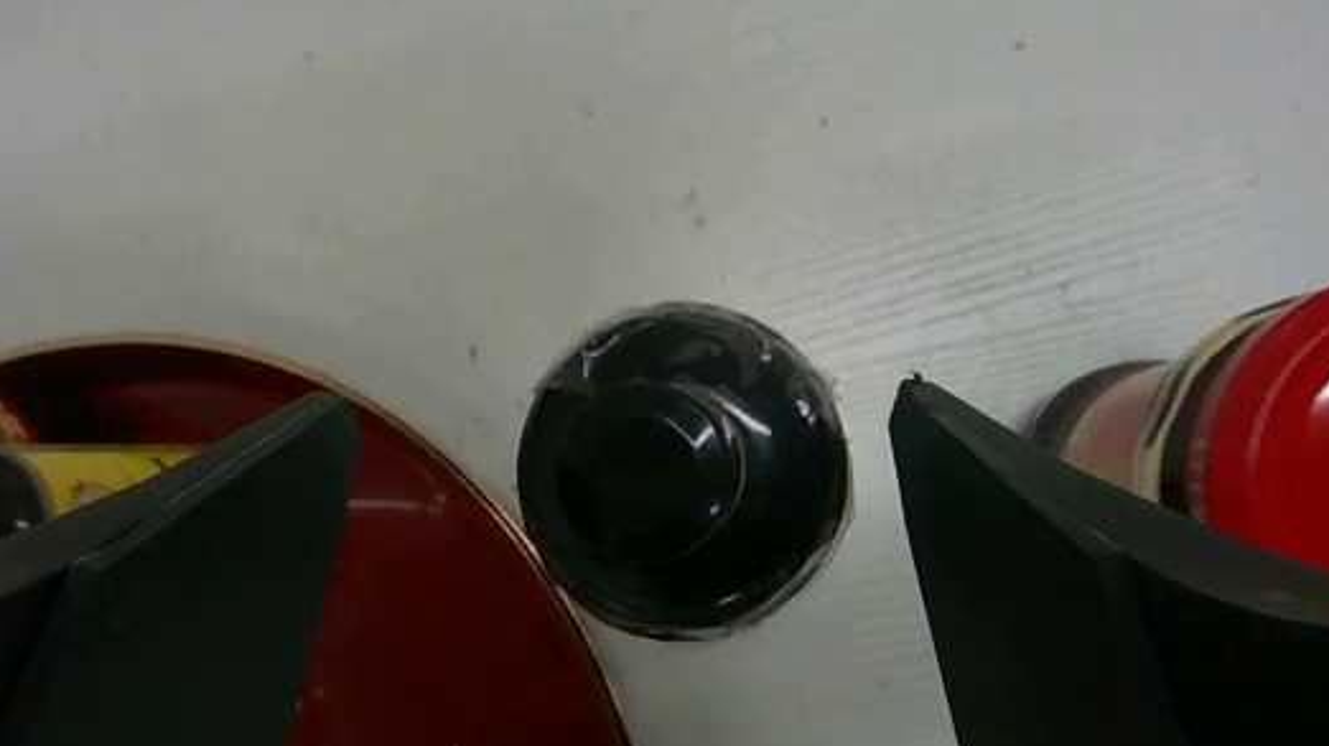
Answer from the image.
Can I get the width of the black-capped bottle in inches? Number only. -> 2.3
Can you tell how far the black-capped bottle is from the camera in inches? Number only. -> 5.4
